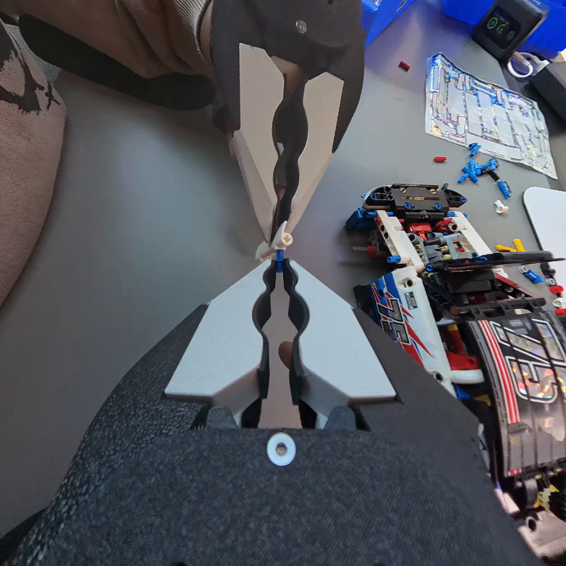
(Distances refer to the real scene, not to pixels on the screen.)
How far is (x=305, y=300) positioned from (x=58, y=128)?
0.26 metres

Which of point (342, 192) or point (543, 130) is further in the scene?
point (543, 130)

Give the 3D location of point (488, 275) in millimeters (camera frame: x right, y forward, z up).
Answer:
(155, 180, 5)

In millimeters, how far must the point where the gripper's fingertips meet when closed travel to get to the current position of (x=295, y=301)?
55

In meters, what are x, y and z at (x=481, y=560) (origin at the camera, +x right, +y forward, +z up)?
(0.031, 0.037, -0.043)

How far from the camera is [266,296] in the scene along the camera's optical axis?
10.3cm

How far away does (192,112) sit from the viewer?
240mm

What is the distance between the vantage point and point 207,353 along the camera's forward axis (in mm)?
75

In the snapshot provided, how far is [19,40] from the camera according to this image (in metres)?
0.22

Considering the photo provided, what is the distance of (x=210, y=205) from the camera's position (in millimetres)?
211

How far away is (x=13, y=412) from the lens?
0.465 feet

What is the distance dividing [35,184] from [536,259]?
339 mm

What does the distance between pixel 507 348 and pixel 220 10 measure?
0.779 feet

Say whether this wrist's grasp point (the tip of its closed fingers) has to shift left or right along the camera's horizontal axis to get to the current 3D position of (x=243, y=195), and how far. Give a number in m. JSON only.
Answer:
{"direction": "left", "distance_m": 0.036}

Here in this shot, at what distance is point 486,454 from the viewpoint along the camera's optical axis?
130mm

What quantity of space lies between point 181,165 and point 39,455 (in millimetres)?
228

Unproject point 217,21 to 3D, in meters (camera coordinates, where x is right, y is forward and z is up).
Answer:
(-0.032, 0.116, 0.128)

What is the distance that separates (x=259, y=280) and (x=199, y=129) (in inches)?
8.16

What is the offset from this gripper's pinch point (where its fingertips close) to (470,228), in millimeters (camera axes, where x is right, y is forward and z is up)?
(168, 60, 35)

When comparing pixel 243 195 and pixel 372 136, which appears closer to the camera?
pixel 243 195

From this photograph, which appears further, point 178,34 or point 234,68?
point 178,34

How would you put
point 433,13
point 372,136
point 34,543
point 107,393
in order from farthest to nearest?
point 433,13 → point 372,136 → point 107,393 → point 34,543

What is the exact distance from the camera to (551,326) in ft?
0.50

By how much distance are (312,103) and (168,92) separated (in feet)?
0.58

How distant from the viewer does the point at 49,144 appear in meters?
0.19

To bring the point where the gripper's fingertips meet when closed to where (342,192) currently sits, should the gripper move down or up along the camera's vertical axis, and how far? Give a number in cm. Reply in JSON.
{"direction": "up", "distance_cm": 7.9}

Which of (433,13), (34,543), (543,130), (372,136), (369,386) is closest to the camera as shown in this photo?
(34,543)
